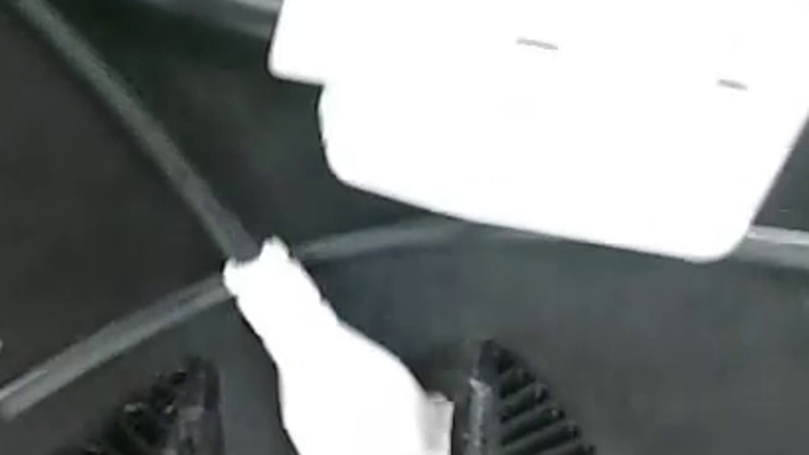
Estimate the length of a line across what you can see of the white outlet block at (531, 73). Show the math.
Physical size ≈ 5.9 cm
Endpoints: (280, 20), (802, 131)
Size in the image = √((802 − 280)² + (131 − 20)²) = 534 px
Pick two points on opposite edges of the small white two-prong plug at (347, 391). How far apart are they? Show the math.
Physical size ≈ 2.0 cm
Endpoints: (295, 448), (387, 350)
Size in the image = √((387 − 295)² + (448 − 350)²) = 134 px
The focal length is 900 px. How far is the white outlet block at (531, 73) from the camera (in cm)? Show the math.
Depth = focal length × physical size ÷ size in the image = 900 × 5.9 ÷ 534 = 9.9 cm
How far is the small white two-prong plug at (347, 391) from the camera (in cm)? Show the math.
Depth = focal length × physical size ÷ size in the image = 900 × 2.0 ÷ 134 = 13.4 cm
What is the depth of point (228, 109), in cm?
12.1
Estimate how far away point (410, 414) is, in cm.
13.3
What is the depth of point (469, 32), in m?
0.10
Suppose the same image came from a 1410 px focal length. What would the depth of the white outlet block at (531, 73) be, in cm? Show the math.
Depth = focal length × physical size ÷ size in the image = 1410 × 5.9 ÷ 534 = 15.6 cm
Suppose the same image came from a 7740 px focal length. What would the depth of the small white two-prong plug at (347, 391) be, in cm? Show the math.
Depth = focal length × physical size ÷ size in the image = 7740 × 2.0 ÷ 134 = 115.5 cm
